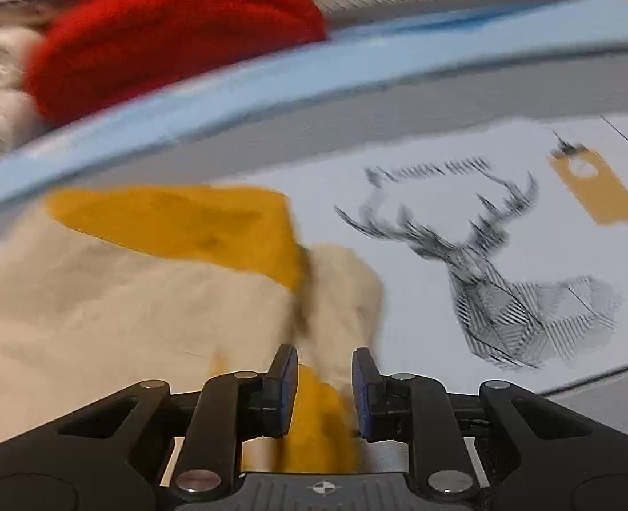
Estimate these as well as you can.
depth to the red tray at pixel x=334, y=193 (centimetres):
Not in frame.
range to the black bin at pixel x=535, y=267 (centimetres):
Black bin not found.
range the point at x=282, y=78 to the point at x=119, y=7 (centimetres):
32.0
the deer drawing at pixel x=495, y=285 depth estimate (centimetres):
29.7
